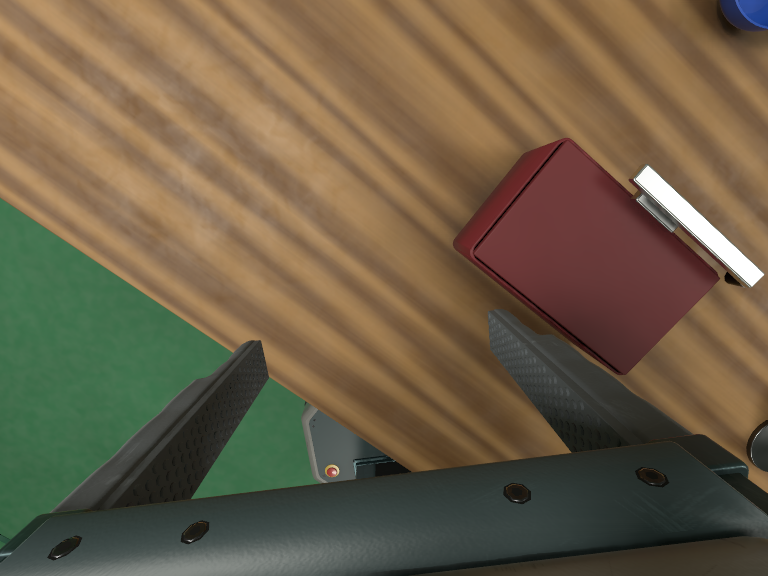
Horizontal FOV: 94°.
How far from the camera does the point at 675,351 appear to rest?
47.3 cm

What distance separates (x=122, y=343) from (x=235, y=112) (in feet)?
4.299

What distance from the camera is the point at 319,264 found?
0.441 m

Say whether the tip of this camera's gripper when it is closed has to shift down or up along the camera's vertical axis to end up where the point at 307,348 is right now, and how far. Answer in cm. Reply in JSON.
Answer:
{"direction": "down", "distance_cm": 4.6}

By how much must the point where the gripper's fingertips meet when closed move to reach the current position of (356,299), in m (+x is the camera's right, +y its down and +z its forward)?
(-0.030, -0.018, 0.246)

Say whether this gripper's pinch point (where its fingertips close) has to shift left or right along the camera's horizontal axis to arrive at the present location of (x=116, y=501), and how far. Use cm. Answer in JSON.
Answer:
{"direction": "left", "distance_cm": 6.4}

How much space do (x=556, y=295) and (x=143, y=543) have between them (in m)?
0.364

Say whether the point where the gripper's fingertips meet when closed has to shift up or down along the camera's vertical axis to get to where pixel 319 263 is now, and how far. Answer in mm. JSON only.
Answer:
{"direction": "up", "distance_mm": 63}

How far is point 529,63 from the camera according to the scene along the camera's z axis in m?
0.395

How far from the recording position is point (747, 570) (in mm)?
47

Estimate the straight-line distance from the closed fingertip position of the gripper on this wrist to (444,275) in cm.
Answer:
25.8

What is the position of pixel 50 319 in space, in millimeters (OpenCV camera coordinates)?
(-1230, 116, 1320)

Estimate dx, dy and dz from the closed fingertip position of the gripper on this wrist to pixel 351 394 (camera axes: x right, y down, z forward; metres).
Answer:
(-0.039, 0.110, 0.275)

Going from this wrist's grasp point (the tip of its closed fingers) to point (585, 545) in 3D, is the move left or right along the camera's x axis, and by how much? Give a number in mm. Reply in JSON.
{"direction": "right", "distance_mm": 35}

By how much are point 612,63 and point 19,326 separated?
6.209 feet

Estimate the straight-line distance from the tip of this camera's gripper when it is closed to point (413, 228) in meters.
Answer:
0.254

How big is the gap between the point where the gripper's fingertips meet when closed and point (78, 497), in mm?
137

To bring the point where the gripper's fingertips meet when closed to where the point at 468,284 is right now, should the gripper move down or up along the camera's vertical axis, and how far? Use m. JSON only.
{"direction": "up", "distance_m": 0.037}

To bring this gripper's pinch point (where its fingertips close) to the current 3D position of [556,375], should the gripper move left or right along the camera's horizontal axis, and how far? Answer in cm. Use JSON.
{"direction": "right", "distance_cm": 6.4}

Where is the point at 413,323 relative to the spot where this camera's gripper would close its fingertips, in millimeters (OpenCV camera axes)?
(42, 13, 254)
